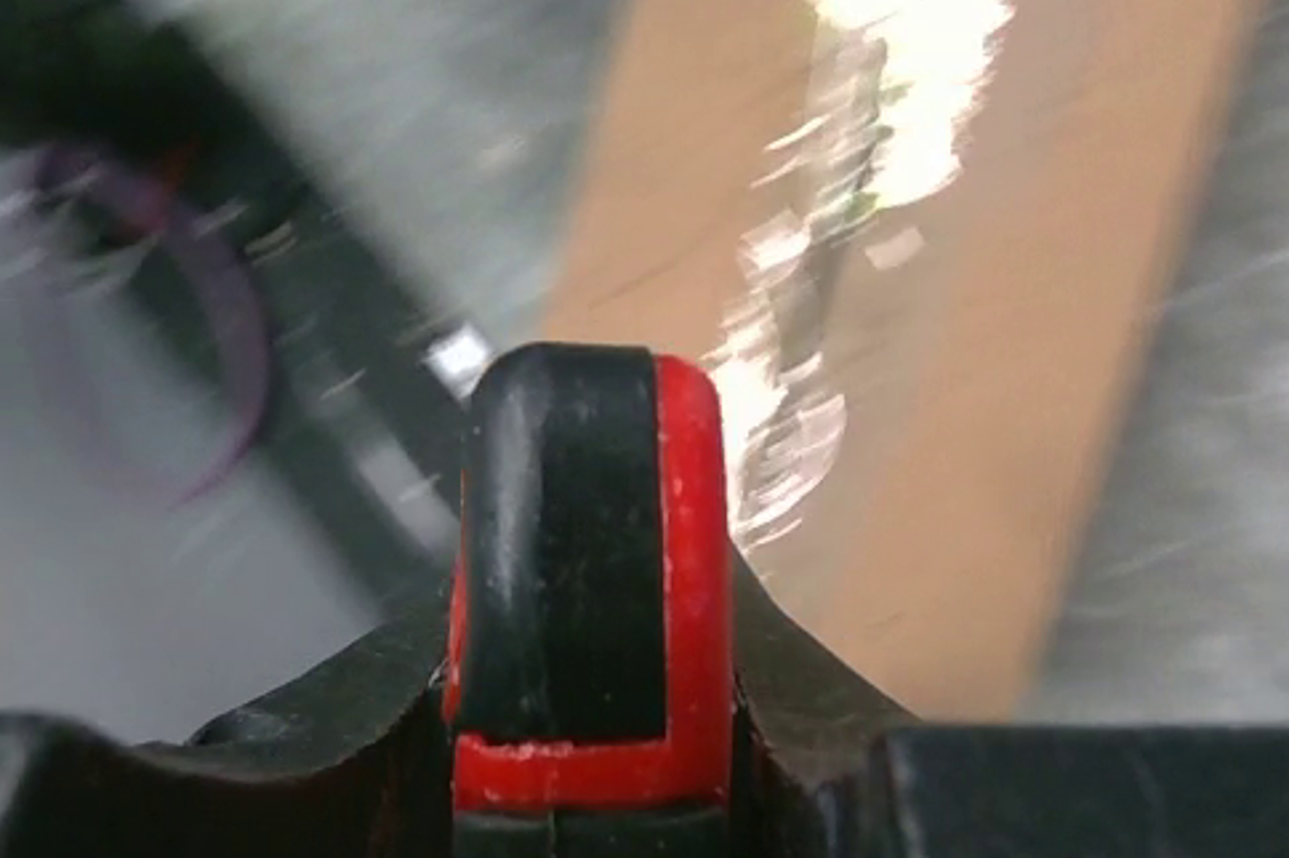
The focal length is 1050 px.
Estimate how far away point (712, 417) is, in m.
0.08
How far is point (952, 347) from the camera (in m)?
0.27
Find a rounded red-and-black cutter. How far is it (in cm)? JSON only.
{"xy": [587, 699], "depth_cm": 7.1}
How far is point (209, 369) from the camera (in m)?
0.50
